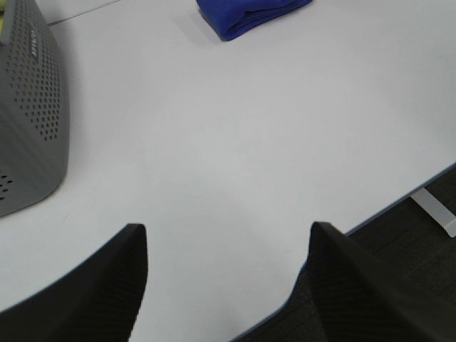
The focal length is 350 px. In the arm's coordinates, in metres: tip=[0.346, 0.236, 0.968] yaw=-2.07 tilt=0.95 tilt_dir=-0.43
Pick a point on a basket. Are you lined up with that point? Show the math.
Basket: pixel (28, 121)
Where the gripper would land if it went straight down: (245, 336)
Offset right in the image: about -0.215 m
Offset up in the image: about 0.189 m
Image right, in the arm's axes = (cos(yaw), sin(yaw)) = (cos(-2.07), sin(-2.07)) = (-0.479, -0.878)
Image up, in the arm's axes = (-sin(yaw), cos(yaw)) = (0.878, -0.479)
Move = offset right * image right + offset up * image up = -0.215 * (-0.479, -0.878) + 0.189 * (0.878, -0.479) = (0.269, 0.098) m
New position = tip + move = (0.346, 0.236) + (0.269, 0.098) = (0.615, 0.334) m
Distance to move = sqrt(0.269^2 + 0.098^2) = 0.286 m
Lined up (within 0.02 m)? 0.286 >= 0.02, so no
